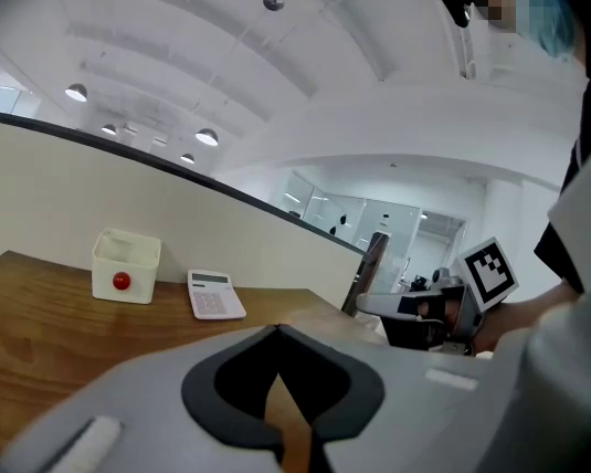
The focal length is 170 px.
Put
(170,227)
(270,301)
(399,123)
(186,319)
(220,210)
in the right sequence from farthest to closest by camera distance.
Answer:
(399,123) → (270,301) → (220,210) → (170,227) → (186,319)

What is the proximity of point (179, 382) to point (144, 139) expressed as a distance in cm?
568.8

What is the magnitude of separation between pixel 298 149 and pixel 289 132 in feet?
1.799

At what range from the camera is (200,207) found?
0.353 m

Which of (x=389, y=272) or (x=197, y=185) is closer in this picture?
(x=197, y=185)

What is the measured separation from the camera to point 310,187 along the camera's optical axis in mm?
4150

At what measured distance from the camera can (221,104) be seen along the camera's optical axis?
2988 millimetres

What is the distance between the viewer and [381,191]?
3356 mm

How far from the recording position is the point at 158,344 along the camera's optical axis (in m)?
0.171

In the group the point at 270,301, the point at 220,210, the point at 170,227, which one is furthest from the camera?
the point at 270,301

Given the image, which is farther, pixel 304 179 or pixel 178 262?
pixel 304 179

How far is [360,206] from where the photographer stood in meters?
3.643

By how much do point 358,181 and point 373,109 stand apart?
166.6 centimetres

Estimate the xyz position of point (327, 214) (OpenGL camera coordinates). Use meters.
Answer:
(0.795, 0.536, -4.118)

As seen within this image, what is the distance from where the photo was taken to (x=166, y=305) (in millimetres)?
257

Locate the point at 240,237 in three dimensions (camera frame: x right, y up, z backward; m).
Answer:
(-0.153, -0.001, -0.448)

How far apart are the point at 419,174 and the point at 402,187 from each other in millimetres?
423

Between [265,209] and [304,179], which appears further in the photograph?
[304,179]

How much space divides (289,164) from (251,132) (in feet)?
5.614

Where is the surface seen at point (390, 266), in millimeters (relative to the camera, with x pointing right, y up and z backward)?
(1867, -574, -3042)

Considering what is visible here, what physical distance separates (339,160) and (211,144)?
2.673 metres

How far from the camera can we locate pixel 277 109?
3231 millimetres

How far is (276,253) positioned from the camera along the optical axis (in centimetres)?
56.1
